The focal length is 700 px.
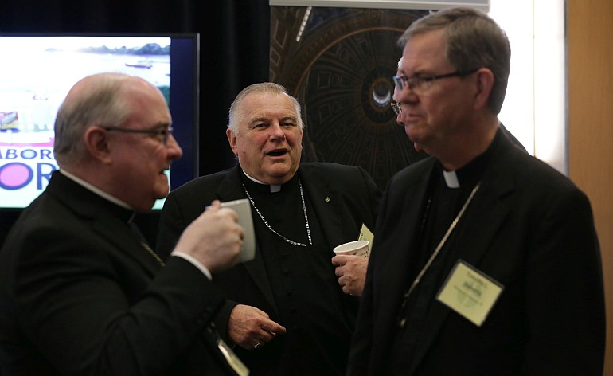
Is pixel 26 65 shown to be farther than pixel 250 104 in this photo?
Yes

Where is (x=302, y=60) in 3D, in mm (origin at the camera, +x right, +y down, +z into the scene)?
(-28, -799, 4395)

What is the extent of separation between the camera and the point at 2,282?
59.9 inches

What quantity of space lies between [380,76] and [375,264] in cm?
266

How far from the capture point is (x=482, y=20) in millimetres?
1820

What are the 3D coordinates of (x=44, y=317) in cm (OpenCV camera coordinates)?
(-54, 26, 143)

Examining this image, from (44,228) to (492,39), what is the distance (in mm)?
1186

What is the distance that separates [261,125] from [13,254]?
5.19 ft

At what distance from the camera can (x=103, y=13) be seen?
15.2 ft

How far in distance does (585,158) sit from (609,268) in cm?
74

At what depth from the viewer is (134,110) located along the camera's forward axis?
5.44 ft

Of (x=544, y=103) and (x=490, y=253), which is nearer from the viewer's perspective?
(x=490, y=253)

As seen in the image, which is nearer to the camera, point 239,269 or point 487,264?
point 487,264

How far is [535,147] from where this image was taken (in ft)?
16.2

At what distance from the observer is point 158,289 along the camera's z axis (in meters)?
1.48

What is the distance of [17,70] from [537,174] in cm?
362

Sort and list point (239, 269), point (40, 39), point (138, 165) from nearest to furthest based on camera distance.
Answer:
1. point (138, 165)
2. point (239, 269)
3. point (40, 39)

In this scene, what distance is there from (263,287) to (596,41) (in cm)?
304

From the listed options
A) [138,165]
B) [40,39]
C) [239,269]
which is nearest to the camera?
[138,165]

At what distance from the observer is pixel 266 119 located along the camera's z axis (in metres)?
2.93

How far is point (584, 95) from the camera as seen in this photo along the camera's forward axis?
4516 mm

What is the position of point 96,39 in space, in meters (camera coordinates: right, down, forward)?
(-1.30, -0.92, 4.34)

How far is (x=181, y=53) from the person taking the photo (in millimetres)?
4340
